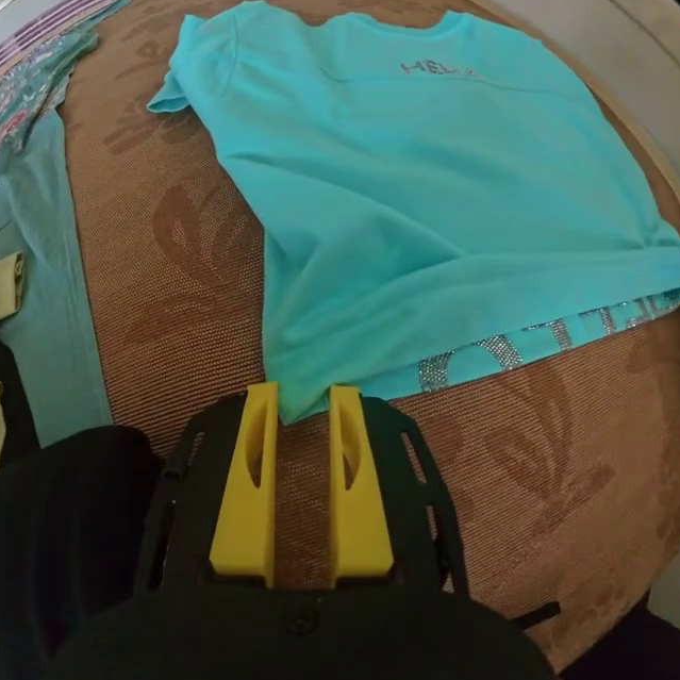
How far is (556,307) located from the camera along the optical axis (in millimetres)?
206

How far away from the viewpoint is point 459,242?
0.691 ft

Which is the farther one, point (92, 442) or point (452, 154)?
point (452, 154)

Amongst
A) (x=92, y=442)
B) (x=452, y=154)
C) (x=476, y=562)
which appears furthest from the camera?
(x=452, y=154)

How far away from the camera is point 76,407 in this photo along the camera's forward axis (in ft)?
0.503

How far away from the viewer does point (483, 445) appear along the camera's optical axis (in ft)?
0.574

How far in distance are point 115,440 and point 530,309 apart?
0.898 ft

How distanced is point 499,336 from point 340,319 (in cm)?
11.1

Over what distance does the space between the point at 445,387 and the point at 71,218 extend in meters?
0.335

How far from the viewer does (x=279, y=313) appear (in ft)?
0.600

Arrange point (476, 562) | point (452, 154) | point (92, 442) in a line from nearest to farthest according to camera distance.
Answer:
point (92, 442)
point (476, 562)
point (452, 154)

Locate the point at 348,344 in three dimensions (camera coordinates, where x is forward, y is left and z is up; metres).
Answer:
(0.183, -0.005, -0.002)

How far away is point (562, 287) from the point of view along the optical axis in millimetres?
210

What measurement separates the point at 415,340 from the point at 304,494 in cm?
11.5

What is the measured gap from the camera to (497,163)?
23.6 cm

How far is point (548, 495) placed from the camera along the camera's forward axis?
0.553 ft

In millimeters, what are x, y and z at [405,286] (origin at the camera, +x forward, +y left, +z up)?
(196, -44, 36)

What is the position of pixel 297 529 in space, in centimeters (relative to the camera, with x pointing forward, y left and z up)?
(14.7, 2.3, -10.7)

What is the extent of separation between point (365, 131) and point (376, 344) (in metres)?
0.191

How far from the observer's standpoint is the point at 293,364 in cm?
17.7

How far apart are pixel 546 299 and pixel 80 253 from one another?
14.62 inches

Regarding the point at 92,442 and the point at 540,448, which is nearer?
the point at 92,442
